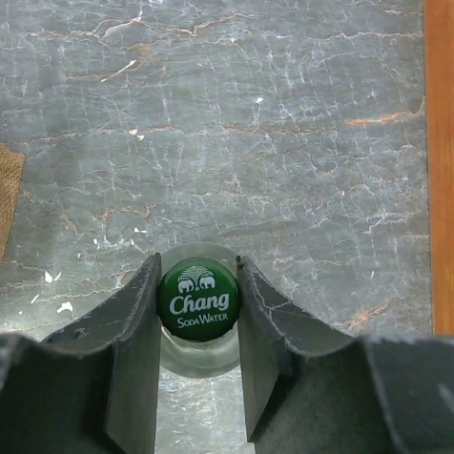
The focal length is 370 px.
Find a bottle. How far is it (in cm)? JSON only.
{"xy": [198, 294], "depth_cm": 11.0}
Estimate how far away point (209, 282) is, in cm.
11.6
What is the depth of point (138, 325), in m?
0.084
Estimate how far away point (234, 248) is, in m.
0.294
